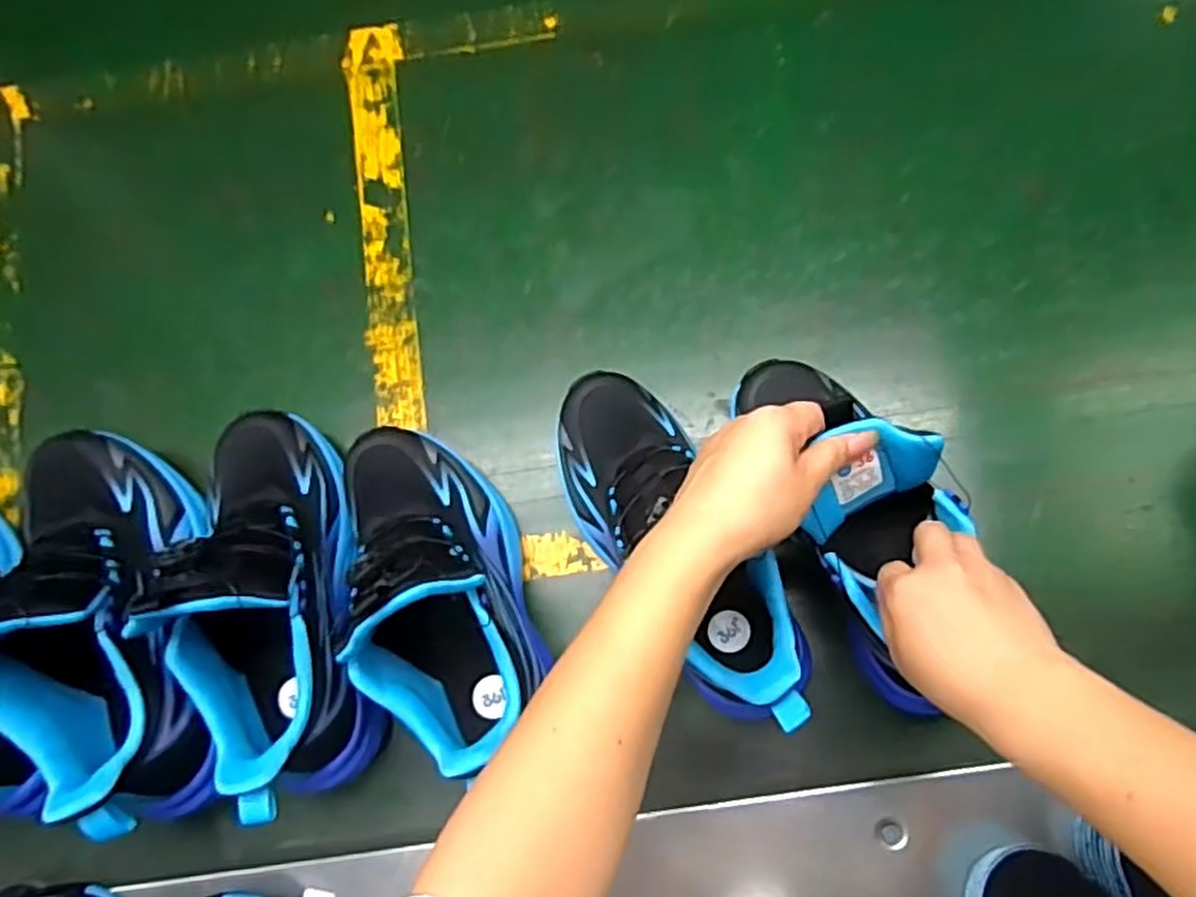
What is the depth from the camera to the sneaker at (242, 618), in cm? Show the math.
Opposite edges: (240, 416), (305, 790)
Actual size parallel to the image plane ~ 22.9 cm
Apparent size = sqrt((305 - 240)**2 + (790 - 416)**2) = 380 px
Focal length ~ 760 px
Distance = focal length * actual size / apparent size = 760 * 22.9 / 380 = 45.8 cm
